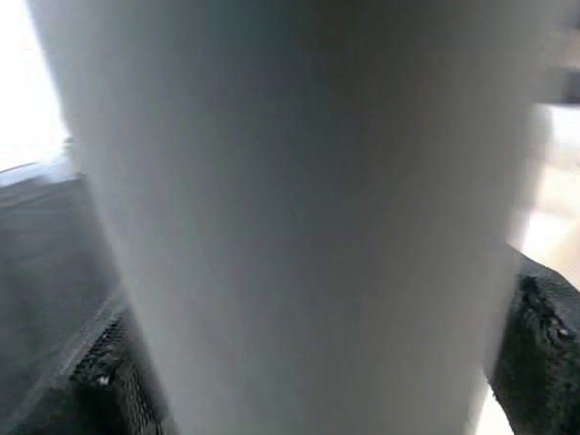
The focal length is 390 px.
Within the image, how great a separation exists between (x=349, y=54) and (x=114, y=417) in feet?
0.21

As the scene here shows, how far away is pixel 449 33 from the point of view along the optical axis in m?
0.04

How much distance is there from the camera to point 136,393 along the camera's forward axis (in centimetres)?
6.6

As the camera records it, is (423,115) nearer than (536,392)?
Yes

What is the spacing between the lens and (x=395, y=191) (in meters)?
0.04

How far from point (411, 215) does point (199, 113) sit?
0.085 ft

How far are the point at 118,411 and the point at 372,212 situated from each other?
5.2 cm

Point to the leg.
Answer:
(299, 220)

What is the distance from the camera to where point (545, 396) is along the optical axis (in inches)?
2.42

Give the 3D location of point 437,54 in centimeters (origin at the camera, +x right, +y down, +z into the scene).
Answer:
(1.5, -1.6, 3.9)

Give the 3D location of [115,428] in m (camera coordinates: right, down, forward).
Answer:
(-0.028, 0.034, 0.063)

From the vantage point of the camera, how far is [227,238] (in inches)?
1.88

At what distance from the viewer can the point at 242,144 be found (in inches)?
1.66

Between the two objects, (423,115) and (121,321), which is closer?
(423,115)

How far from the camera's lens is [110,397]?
61mm

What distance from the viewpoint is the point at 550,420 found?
0.198 feet

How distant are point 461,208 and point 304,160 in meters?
0.02
